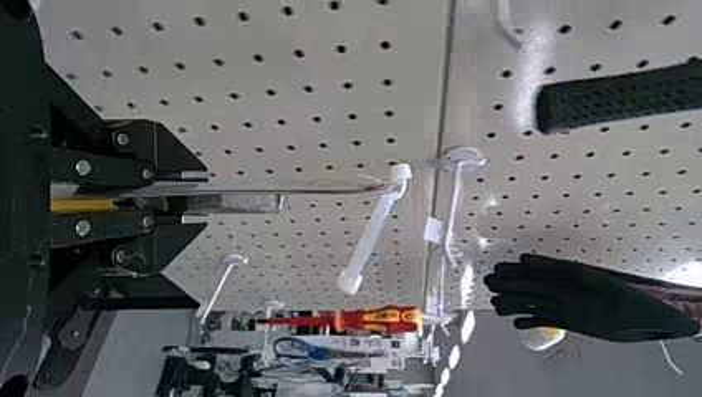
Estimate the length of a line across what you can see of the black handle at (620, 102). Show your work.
True size ~ 2.0 cm
Endpoints: (616, 76), (623, 118)
Size in pixels = sqrt((623 - 616)**2 + (118 - 76)**2) = 43 px
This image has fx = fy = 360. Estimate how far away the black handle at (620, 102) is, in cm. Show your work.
Distance = focal length * true size / size in pixels = 360 * 2.0 / 43 = 16.7 cm
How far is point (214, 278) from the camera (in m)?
0.553
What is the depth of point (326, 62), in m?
0.248
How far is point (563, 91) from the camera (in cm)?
16.9
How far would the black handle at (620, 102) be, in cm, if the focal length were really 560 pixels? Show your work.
Distance = focal length * true size / size in pixels = 560 * 2.0 / 43 = 26.0 cm
